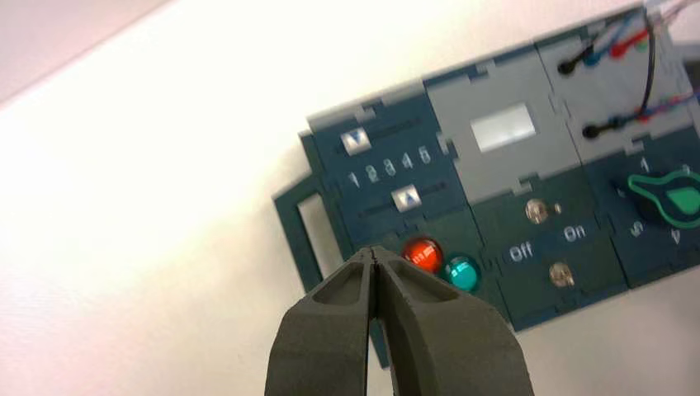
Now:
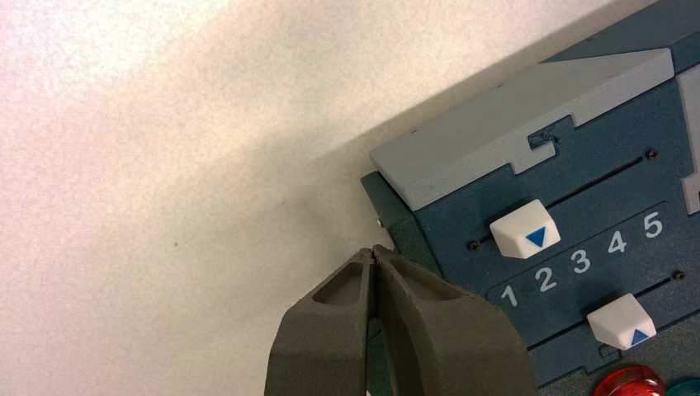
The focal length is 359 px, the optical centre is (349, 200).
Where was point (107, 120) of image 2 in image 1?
[212, 291]
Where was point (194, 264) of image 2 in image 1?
[255, 368]
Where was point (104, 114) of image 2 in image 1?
[211, 288]
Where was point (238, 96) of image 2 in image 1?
[276, 271]
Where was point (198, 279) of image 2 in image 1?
[257, 378]
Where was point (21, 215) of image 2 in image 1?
[167, 347]
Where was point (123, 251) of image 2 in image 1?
[216, 363]
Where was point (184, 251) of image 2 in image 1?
[249, 360]
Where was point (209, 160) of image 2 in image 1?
[262, 306]
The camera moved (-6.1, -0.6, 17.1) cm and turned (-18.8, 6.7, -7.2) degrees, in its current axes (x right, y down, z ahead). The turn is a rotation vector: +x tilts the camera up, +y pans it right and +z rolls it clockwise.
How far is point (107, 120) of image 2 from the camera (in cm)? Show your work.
Match in image 1: (212, 291)
Lens distortion: small
Corrected for the turn = (212, 291) rotated by (18.8, -6.7, 7.2) degrees = (161, 152)
Shift in x = 161 - 107 = 54 px
Pixels from centre = 161 - 349 = -188 px
Depth = (focal length * move right - pixels from centre * move ahead) / shift = (359 * (-6.1) - (-188) * 17.1) / 54 = (-2189.9 - (-3214.8)) / 54 = 1024.9 / 54 = 19.0 cm
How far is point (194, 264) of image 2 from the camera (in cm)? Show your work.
Match in image 1: (255, 368)
Lens distortion: small
Corrected for the turn = (255, 368) rotated by (18.8, -6.7, 7.2) degrees = (206, 229)
Shift in y = 229 - 264 = -35 px
Pixels from centre = 229 - 200 = 29 px
Depth = (focal length * move down - pixels from centre * move ahead) / shift = (359 * (-0.6) - 29 * 17.1) / (-35) = (-215.4 - 495.9) / (-35) = -711.3 / (-35) = 20.3 cm
